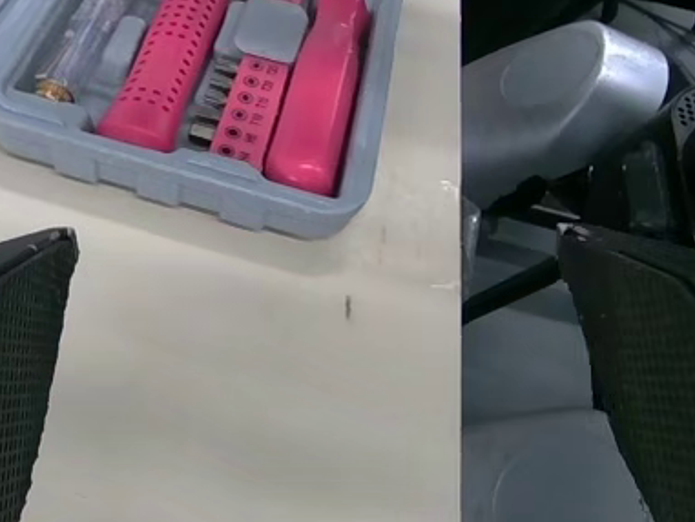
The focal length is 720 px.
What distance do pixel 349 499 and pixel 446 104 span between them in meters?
0.152

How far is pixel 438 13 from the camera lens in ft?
0.994

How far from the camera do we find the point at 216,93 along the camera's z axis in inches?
8.93

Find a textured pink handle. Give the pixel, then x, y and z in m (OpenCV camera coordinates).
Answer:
(174, 55), at (-0.056, -0.066, 0.222)

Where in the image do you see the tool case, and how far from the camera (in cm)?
(227,190), 19.8 cm

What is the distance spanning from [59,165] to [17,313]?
5.30 inches

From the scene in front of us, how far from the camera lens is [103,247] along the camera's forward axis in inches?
7.80

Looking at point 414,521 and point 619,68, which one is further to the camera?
point 619,68

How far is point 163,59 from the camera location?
22.0 cm

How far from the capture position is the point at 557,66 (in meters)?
0.396

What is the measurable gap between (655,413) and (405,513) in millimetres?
113

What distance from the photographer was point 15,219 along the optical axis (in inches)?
7.68

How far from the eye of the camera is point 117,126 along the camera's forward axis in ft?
0.653

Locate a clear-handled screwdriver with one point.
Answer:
[92,26]

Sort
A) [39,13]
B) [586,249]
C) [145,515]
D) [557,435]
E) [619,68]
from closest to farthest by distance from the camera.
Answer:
[586,249] → [145,515] → [39,13] → [557,435] → [619,68]

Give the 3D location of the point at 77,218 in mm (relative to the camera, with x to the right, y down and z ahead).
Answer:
(-79, -12, 201)

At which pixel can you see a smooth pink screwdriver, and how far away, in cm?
[320,88], 22.7 cm

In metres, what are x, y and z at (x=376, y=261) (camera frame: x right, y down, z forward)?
(0.008, 0.000, 0.223)

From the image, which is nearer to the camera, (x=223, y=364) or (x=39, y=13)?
(x=223, y=364)

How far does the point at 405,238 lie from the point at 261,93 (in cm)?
6.5

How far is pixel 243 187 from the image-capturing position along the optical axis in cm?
19.7
